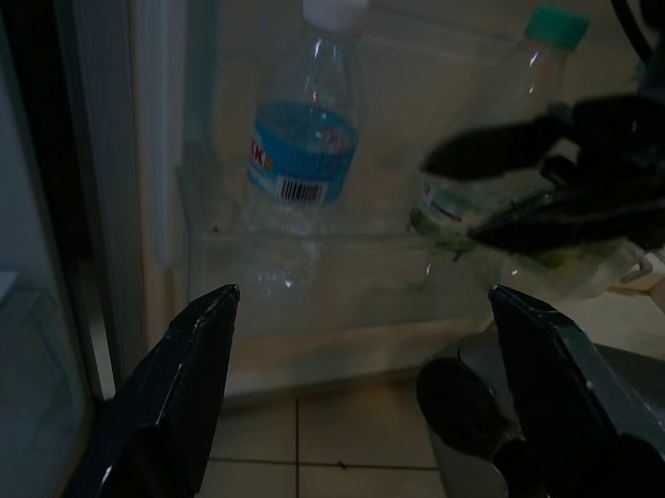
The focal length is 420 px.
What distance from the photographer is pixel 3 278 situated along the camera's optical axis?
292 millimetres

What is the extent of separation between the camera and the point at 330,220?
0.27 m

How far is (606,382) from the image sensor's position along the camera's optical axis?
6.8cm

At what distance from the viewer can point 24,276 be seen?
0.30 m

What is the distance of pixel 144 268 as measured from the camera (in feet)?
1.03

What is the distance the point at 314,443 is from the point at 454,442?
11.31 inches

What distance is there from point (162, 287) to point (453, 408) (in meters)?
0.26

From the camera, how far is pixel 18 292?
30.2 cm

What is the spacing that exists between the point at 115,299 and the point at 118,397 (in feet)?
0.98

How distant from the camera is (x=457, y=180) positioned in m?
0.23

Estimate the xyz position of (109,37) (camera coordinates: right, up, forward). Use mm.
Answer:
(-112, 105, 205)

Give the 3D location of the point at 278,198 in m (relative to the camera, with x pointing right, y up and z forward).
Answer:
(-0.031, 0.028, 0.238)

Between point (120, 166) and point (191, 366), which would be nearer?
point (191, 366)

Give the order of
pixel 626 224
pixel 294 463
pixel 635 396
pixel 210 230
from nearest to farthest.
pixel 635 396 < pixel 626 224 < pixel 210 230 < pixel 294 463

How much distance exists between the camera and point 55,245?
0.30 meters

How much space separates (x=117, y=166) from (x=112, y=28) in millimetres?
78

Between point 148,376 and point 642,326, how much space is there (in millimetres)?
1033

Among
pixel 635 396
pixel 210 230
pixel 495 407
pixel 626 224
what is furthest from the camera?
pixel 495 407

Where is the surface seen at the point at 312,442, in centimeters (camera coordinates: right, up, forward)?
(-2.9, -27.7, 58.5)

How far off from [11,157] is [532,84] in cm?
31.2

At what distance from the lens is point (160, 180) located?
0.24 m

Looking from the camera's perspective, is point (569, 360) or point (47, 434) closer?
point (569, 360)

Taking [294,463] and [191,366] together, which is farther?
[294,463]
